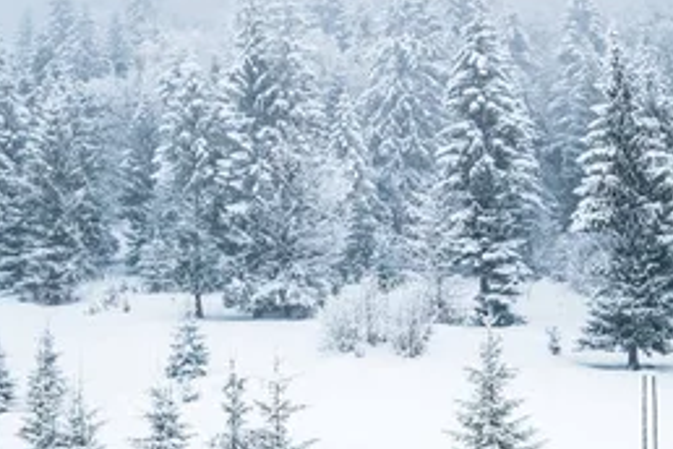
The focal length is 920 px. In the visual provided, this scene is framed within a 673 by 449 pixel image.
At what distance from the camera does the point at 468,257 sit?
51.2 meters

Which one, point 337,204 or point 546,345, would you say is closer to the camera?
point 546,345

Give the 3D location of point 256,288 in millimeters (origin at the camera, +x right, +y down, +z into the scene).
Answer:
(-4511, 3704, 53694)

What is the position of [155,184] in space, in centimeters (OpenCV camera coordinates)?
(-1211, -267, 6402)

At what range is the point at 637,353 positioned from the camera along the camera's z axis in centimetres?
4689

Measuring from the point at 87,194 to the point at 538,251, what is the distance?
105 feet

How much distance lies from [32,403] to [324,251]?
27945mm

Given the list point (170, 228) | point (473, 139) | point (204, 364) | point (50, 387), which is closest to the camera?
point (50, 387)

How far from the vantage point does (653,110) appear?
56.3m

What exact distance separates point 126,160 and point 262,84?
663 inches

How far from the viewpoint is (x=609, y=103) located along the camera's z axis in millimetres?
49052

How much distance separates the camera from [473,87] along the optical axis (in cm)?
5372

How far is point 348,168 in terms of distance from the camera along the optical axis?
62.7 m

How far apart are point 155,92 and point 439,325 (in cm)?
3891

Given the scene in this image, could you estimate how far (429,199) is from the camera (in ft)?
194

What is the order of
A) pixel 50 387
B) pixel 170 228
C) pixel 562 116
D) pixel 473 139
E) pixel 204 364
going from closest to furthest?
pixel 50 387 → pixel 204 364 → pixel 473 139 → pixel 170 228 → pixel 562 116

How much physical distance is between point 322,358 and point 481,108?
59.2 ft

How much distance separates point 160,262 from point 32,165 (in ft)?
33.5

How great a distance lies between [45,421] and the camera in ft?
96.5

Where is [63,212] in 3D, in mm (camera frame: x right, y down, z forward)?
(-17500, -687, 61806)

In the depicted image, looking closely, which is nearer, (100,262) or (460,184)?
(460,184)

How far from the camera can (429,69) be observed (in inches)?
2986

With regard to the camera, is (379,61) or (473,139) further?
(379,61)
